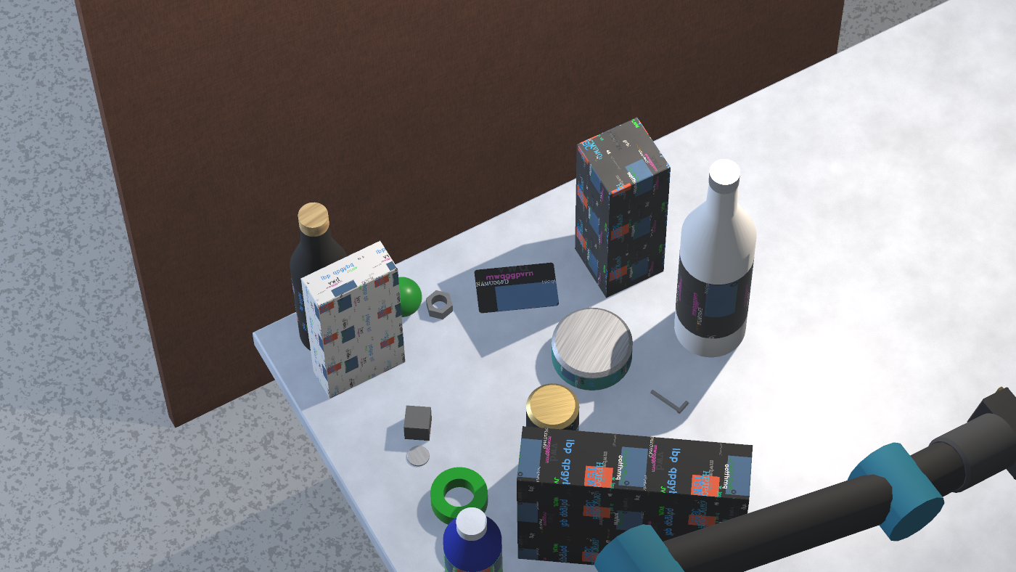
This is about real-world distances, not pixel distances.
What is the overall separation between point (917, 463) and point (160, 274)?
1219mm

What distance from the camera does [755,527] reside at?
2.698 meters

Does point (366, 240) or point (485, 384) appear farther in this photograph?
point (366, 240)

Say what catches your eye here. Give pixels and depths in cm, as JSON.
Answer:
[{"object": "box", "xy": [621, 489], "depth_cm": 287.8}, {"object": "bottle", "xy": [715, 268], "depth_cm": 299.5}]

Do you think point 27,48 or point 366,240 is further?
point 27,48

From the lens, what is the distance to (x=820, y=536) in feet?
8.967

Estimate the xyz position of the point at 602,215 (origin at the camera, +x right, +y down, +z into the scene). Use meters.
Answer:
(0.097, -0.073, 3.067)

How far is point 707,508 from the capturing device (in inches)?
113.93

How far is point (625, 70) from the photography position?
12.730 ft

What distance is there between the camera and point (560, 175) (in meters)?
4.011

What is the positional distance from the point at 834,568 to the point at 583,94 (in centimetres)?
103.1

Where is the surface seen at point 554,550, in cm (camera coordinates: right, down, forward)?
(4.6, 26.7, 300.8)

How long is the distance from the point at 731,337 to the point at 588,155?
0.844 feet

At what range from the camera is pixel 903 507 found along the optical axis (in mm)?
2767

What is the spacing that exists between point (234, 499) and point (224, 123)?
65.5 centimetres

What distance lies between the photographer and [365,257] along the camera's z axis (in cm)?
299.4

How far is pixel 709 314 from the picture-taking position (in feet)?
10.089
